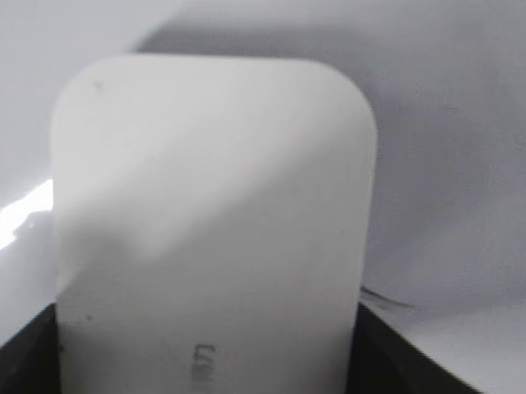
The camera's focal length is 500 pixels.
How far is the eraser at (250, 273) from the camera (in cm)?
10.2
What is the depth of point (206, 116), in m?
0.10
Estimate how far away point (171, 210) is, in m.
0.10
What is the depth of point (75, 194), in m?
0.10
